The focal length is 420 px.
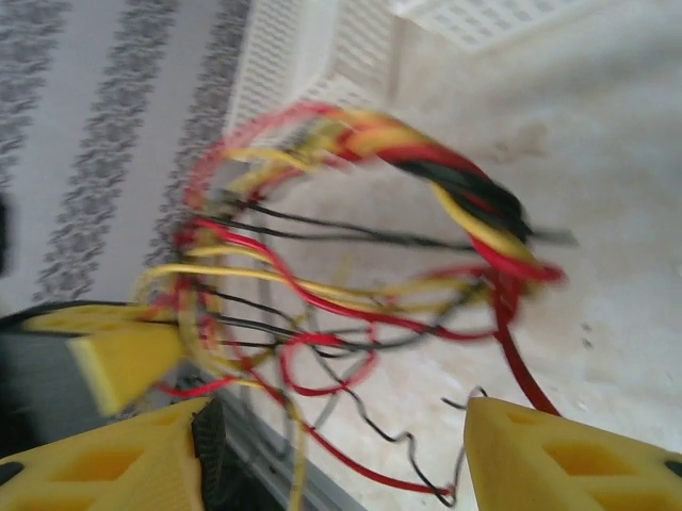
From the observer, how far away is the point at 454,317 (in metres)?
0.289

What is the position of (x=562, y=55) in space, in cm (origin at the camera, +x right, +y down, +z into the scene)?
(14.5, -13.4, 27.2)

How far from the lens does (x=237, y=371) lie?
18.1 cm

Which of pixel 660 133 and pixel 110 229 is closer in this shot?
pixel 660 133

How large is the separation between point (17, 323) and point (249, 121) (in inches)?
18.22

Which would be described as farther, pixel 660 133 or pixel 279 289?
pixel 279 289

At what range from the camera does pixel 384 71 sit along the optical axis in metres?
0.411

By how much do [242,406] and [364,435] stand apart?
9.04 inches

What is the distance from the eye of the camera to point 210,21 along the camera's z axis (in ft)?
2.375

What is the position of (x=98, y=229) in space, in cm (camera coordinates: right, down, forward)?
(-37.5, -4.7, 64.3)

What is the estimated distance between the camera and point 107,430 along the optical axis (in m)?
0.075

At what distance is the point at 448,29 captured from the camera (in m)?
0.305

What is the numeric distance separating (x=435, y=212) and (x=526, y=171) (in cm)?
7.7

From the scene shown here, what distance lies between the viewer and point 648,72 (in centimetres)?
22.6

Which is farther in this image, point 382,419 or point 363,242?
point 363,242

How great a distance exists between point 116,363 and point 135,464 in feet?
0.386

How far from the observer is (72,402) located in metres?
0.167
